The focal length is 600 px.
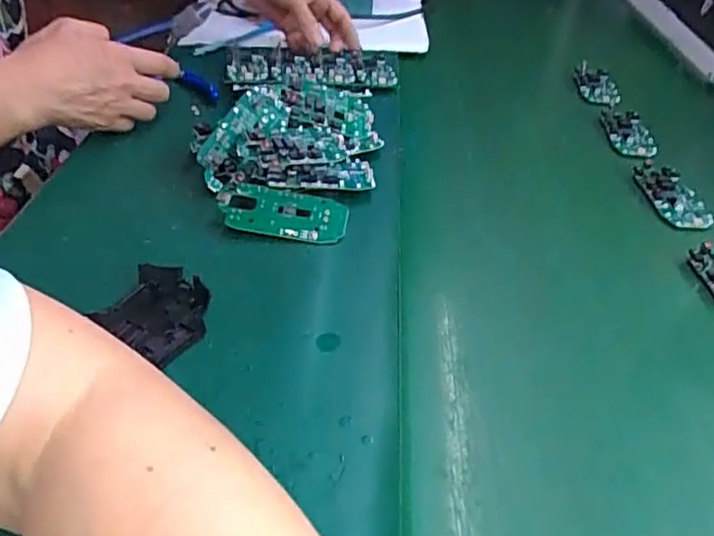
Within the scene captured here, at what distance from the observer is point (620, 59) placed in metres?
1.222

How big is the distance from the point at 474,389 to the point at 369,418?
0.234 ft

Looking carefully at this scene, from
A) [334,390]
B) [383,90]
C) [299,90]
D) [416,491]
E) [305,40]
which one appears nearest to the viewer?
[416,491]

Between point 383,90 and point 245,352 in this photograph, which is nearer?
point 245,352

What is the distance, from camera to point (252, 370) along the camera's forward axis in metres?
0.356

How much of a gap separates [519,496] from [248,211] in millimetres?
277

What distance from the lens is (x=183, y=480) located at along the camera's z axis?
18.3 centimetres

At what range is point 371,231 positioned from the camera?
1.550 feet

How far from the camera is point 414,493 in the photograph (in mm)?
306

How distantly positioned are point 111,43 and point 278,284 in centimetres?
28.5

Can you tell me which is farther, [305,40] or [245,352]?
[305,40]

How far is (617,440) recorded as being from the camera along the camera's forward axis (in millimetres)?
352

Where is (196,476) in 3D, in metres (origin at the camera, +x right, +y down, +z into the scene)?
(-0.049, 0.063, 0.185)

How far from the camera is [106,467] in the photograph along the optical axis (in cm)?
18.2

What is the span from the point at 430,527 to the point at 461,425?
6.6 centimetres

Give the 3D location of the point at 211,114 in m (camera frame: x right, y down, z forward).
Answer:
(-0.154, -0.163, 0.646)

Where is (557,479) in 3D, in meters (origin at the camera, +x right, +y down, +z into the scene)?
(0.110, 0.116, 0.326)

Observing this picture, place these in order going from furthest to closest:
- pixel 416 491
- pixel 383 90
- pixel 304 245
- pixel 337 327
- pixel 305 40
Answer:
pixel 305 40
pixel 383 90
pixel 304 245
pixel 337 327
pixel 416 491

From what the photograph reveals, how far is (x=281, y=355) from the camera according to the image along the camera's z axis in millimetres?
364

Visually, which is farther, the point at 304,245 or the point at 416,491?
the point at 304,245

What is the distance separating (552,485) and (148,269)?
0.284m

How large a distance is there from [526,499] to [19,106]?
18.82 inches

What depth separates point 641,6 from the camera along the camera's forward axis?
0.987m
